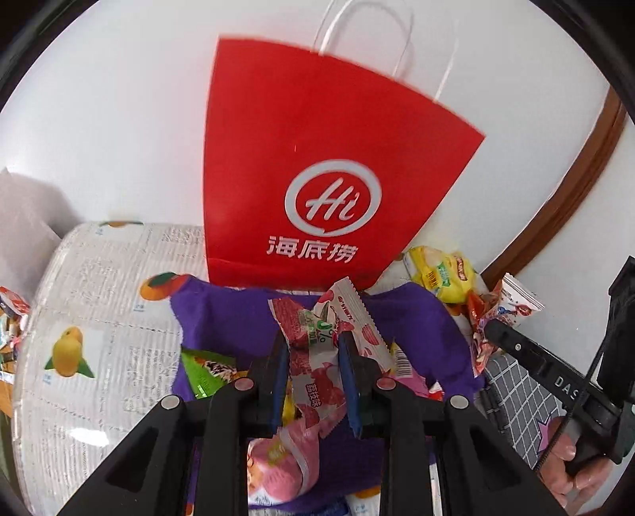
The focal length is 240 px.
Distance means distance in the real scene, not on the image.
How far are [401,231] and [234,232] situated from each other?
0.173 m

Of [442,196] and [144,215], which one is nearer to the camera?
[442,196]

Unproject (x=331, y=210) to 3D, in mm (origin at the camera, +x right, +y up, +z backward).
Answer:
(16, 59, -213)

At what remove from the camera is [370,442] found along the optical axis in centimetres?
22.0

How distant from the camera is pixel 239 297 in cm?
25.6

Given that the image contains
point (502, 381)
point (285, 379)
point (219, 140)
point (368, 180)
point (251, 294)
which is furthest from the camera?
point (502, 381)

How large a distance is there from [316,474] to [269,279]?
0.712ft

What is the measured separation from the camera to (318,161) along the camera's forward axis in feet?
0.559

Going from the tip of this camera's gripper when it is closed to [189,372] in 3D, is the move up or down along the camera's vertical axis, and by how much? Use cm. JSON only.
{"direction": "down", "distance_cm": 4.4}

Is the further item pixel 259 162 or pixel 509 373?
pixel 509 373

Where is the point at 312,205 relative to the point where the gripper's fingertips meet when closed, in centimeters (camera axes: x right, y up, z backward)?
(-0.1, 9.6, -7.4)

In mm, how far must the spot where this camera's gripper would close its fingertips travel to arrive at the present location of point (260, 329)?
139

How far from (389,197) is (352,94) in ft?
0.337

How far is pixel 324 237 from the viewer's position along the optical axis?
0.241 meters

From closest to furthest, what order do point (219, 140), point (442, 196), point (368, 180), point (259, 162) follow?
point (219, 140) → point (259, 162) → point (368, 180) → point (442, 196)

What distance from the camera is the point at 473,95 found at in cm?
20.5

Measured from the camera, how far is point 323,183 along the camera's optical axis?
0.188 meters

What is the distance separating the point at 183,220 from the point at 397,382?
0.366 m

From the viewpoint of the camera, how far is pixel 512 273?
0.519 meters

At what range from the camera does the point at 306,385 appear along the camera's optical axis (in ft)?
0.389

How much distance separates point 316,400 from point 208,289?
0.187 m

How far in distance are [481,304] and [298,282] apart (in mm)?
327

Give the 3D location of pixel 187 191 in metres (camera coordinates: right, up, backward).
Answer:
(-0.178, 0.119, -0.296)

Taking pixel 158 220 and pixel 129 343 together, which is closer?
pixel 129 343

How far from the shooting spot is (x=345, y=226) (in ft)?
0.760

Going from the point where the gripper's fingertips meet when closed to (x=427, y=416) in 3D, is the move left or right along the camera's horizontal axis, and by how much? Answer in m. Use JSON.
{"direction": "right", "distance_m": 0.037}

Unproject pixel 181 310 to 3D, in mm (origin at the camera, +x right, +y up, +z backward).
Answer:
(-145, -38, -239)
